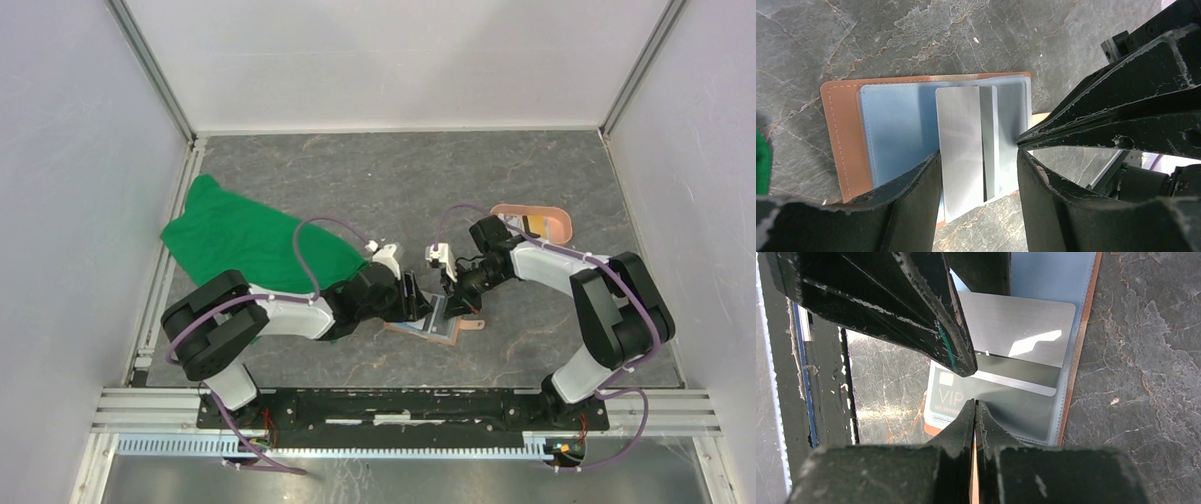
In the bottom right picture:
Query: Camera distance of the dark card seen at (1002, 402)? Use centimeters.
Result: 14.7cm
Query: Camera distance of the spot at pixel (942, 289)? Use centimeters.
Result: 7.4cm
Query: Camera distance of the spot at pixel (1044, 379)? Use centimeters.
Result: 13.8cm
Query: Camera distance of the spot at pixel (887, 290)? Use centimeters.
Result: 8.5cm
Query: Camera distance of the spot at pixel (958, 308)? Use centimeters.
Result: 8.7cm
Query: Camera distance of the spot at pixel (885, 316)? Use centimeters.
Result: 10.0cm
